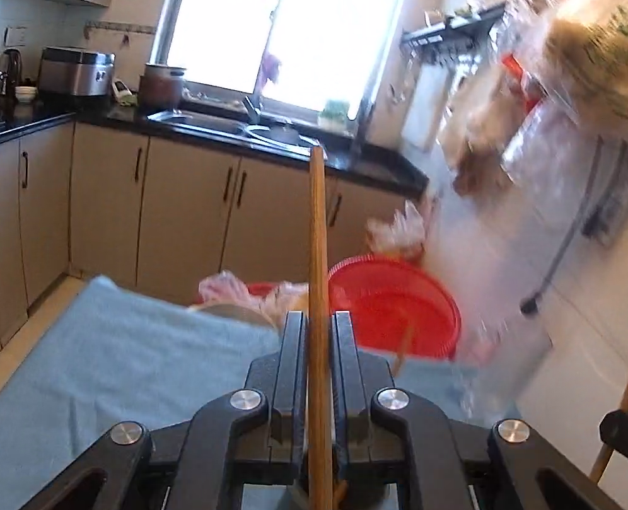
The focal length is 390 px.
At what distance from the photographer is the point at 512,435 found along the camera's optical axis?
0.214 feet

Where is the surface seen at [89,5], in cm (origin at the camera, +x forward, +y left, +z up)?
(146.4, 119.3, 127.1)

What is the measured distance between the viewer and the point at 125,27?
1.555 metres

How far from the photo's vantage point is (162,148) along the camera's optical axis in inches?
52.51

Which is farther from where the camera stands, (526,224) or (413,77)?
(413,77)

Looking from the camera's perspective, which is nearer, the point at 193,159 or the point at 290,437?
the point at 290,437

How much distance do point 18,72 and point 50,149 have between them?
481 millimetres

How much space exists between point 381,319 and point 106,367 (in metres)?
0.712

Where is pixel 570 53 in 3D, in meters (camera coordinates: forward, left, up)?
(0.422, -0.381, 0.290)

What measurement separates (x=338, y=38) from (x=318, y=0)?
22.6cm

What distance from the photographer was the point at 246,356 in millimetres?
514

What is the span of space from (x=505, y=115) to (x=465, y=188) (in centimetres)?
26.4

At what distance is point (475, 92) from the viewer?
38.24 inches

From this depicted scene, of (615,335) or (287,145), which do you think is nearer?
(615,335)

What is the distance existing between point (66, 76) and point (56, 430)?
1399mm

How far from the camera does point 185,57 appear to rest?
1743mm

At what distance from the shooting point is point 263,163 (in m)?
1.377

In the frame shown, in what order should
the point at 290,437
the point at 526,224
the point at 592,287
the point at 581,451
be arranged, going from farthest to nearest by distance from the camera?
the point at 526,224 → the point at 592,287 → the point at 581,451 → the point at 290,437

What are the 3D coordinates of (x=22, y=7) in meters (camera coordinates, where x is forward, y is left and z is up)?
(1.118, 1.361, 1.091)

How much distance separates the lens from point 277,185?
4.641 feet

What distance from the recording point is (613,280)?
504mm

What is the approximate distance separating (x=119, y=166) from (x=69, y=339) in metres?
1.126

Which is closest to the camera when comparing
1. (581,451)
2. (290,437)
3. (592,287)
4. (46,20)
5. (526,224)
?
(290,437)
